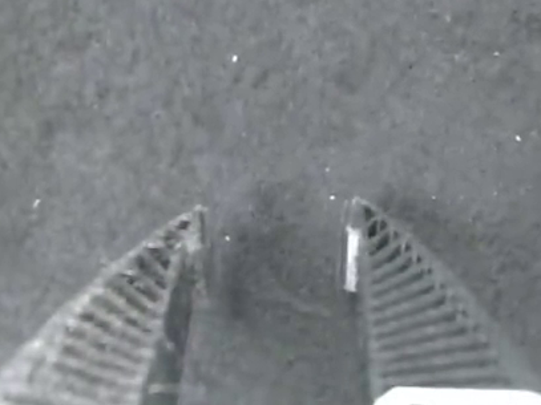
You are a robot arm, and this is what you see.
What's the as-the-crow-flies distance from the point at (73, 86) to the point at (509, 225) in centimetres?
The distance of the point at (73, 86) from the point at (509, 225) is about 9.9 cm.
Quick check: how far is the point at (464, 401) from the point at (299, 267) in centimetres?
Going straight from the point at (464, 401) to the point at (299, 267) covers 5.9 cm.
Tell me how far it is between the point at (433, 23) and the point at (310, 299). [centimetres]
The point at (433, 23) and the point at (310, 299) are 6.6 cm apart.
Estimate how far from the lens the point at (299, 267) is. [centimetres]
In camera coordinates, the point at (299, 267) has a depth of 13.3 cm.
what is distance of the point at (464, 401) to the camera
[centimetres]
Measured from the camera, the point at (464, 401) is 7.7 cm away.
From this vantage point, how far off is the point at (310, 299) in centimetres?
The point at (310, 299) lies at roughly 13.3 cm from the camera.
